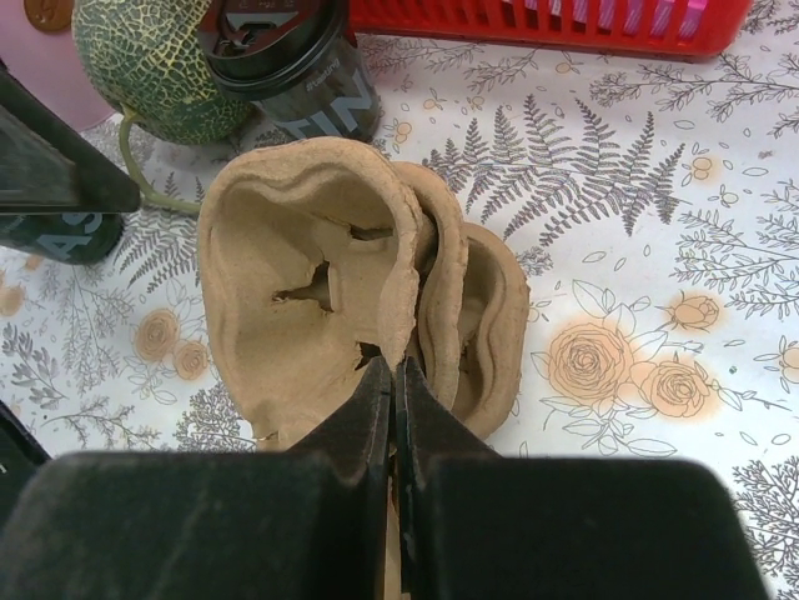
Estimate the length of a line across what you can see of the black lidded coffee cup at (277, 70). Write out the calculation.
True span ≈ 9.0 cm
Edges: (210, 70), (366, 70)
Span in the image = 366 − 210 = 156 px
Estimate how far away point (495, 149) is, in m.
0.306
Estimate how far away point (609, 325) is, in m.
0.251
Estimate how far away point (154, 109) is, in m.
0.317
